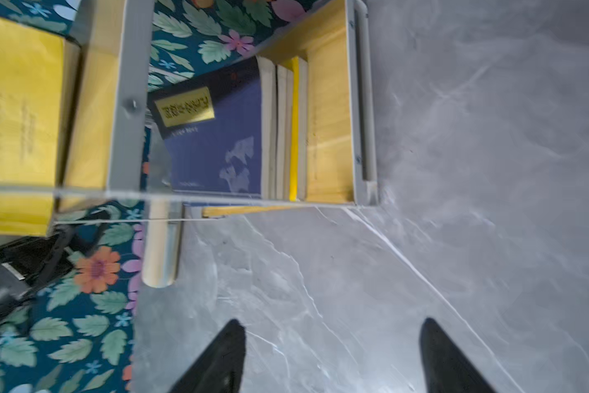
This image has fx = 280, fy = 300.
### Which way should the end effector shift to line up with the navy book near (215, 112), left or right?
left

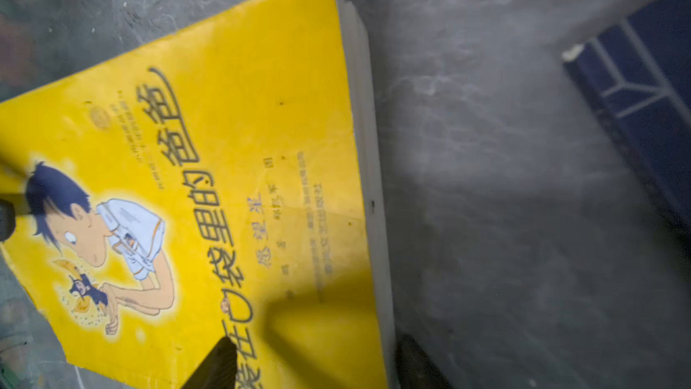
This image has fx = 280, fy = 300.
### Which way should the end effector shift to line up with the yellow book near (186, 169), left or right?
left

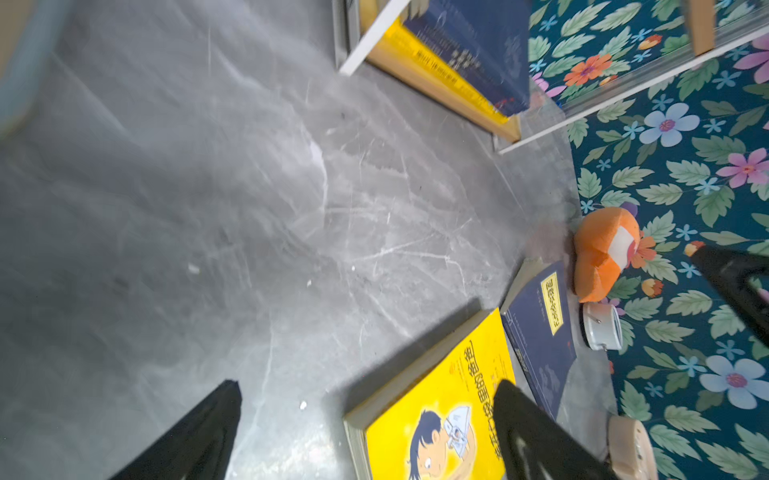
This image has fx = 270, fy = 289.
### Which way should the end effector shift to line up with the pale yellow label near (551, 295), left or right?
right

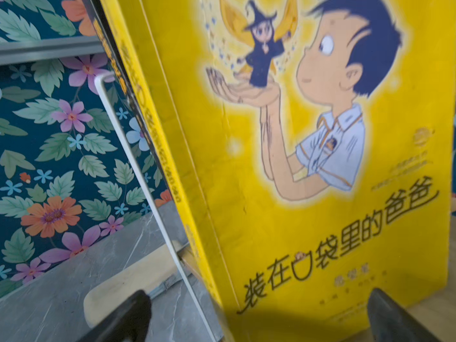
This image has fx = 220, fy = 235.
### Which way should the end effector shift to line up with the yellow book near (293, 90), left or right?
right

